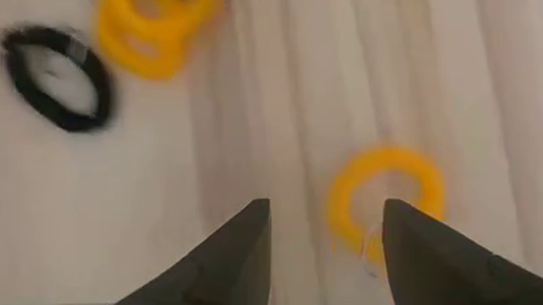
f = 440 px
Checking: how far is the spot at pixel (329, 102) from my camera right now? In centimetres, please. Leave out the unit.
19.9
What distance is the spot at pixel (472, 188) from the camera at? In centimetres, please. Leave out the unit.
19.5
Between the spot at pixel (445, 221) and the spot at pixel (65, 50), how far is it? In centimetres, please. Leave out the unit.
19.0
